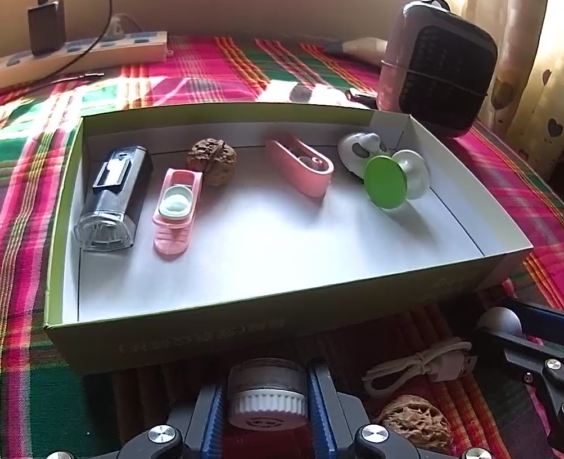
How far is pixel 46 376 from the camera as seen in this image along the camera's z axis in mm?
103

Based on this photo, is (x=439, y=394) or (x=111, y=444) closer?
(x=111, y=444)

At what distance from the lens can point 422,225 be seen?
8.32 inches

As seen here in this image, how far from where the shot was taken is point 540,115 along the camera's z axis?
0.686m

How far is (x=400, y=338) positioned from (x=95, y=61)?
0.401 meters

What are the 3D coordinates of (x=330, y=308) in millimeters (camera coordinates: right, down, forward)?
(18, 29, 125)

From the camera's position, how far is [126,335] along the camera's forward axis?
9.5 cm

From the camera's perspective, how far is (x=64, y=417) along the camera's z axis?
9.4 centimetres

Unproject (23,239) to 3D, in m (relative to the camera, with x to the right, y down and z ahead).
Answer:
(-0.134, 0.000, 0.145)

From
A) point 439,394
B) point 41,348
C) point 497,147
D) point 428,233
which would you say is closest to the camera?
point 41,348

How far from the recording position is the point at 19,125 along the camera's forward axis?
0.225 m

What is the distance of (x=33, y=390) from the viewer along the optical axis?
0.097 metres

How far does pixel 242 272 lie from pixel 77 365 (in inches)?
3.27

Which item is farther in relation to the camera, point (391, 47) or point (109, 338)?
point (391, 47)

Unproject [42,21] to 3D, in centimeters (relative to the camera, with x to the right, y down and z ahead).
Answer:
(-26.8, -25.6, 27.7)

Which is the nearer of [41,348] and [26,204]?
[41,348]

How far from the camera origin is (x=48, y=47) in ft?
1.000

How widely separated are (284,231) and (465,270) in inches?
3.68

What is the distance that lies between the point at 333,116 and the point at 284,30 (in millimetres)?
391

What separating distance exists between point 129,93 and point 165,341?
25.8 cm

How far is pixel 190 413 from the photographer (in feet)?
0.274

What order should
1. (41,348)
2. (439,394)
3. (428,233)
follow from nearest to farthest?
(41,348) < (439,394) < (428,233)

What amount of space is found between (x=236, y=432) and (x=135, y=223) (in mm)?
104
